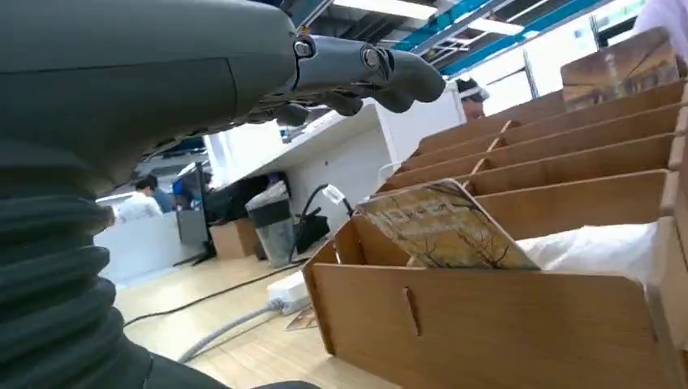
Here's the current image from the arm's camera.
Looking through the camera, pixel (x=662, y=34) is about 0.19 metres away.
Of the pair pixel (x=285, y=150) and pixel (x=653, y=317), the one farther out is pixel (x=285, y=150).
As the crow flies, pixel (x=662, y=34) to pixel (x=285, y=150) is 0.68 metres.
